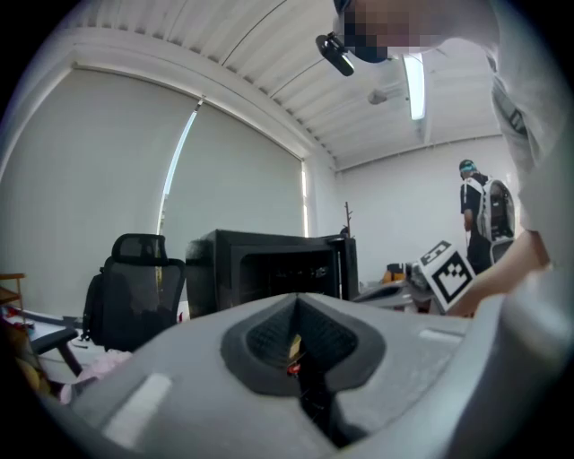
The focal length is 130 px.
What distance is the fridge near column 268, row 268 from the camera at in cm? Leave out the unit.
57

Judge whether the spot at column 253, row 176 lies more than 340 centimetres away from the camera. (yes/no)
no

Which is the far one, the spot at column 190, row 122 or the spot at column 266, row 130?
spot at column 266, row 130

What's the camera depth reading for the spot at column 362, row 236 in cm? Leave out the unit.
247

Compared with the spot at column 331, row 207, is the spot at column 175, row 252 closer to the camera? (yes/no)
yes

Along the viewing direction, how far away is the spot at column 274, row 177 in cm? Leave out the unit.
171

Say how far the spot at column 362, row 236 is from the fridge near column 268, row 268. Measure in cm. Leave out the unit.
241

